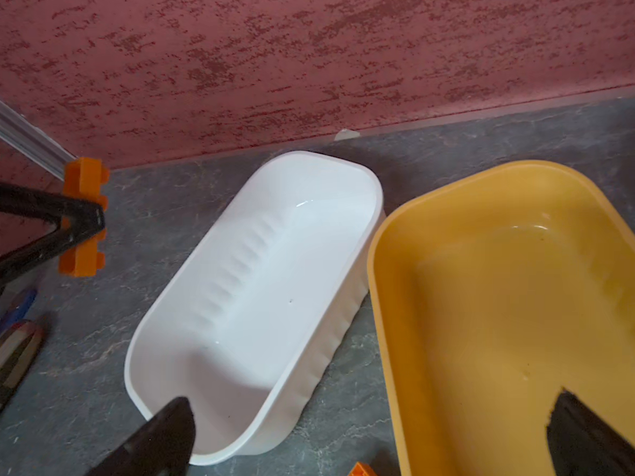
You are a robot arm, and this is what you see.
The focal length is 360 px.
(1) farther from camera: point (360, 128) than point (498, 405)? Return JSON.
Solution: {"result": true}
(2) in the picture how much farther away point (434, 196) is than point (620, 451)
Use millimeters. A rough figure will do. Return JSON.
Solution: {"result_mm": 201}
(3) Depth comparison between point (388, 122) and point (598, 475): which is farther? Return JSON.
Solution: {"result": "point (388, 122)"}
(4) How far away from the viewer does point (51, 143) sit, in millimeters? A rough figure will do. Return JSON.
Solution: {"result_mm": 722}
